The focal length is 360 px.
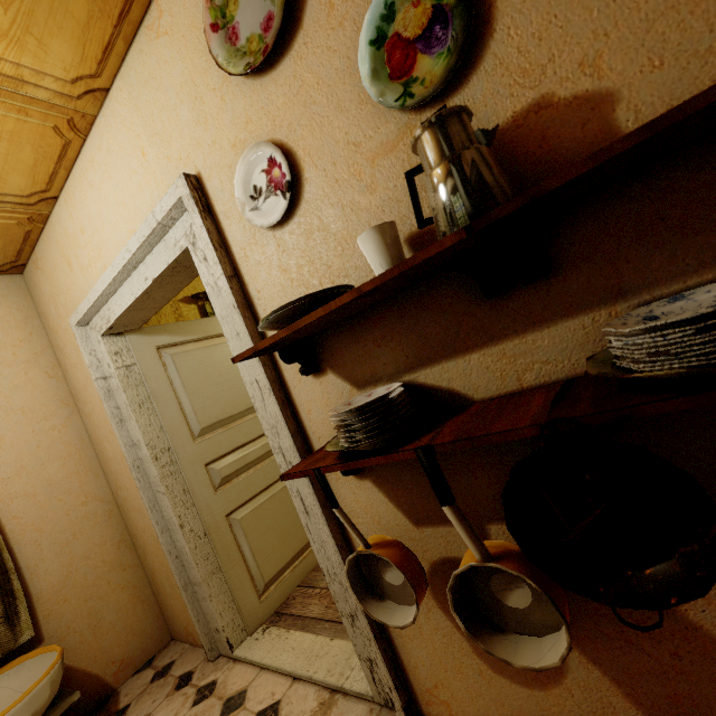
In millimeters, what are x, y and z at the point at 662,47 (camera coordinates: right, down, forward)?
(570, -580, 669)

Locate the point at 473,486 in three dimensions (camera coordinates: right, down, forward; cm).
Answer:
(35, 38, 107)

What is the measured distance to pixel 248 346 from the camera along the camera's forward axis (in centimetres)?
139

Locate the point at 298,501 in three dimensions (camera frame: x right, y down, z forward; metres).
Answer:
(-0.25, 0.61, 1.52)

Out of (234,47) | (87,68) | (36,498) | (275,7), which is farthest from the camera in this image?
(36,498)

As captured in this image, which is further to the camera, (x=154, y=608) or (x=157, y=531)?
(x=154, y=608)

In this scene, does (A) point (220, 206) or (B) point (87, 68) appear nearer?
(A) point (220, 206)

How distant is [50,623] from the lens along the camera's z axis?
2213 millimetres

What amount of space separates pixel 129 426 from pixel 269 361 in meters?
1.42

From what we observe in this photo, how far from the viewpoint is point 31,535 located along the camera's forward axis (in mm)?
2270

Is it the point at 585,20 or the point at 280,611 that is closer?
the point at 585,20

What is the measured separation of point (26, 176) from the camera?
6.10ft

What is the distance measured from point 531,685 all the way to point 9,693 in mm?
2668

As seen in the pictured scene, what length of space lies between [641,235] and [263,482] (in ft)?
8.53

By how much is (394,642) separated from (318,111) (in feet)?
6.25

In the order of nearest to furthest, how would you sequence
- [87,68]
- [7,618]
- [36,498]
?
[87,68], [7,618], [36,498]

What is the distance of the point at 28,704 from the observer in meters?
1.63

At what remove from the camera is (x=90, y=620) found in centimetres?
235

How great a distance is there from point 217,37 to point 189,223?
0.63 m

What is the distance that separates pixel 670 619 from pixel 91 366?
282cm

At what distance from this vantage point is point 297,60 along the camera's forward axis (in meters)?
1.08

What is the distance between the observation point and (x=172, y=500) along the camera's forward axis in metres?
2.19

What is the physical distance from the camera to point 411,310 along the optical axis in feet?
3.47
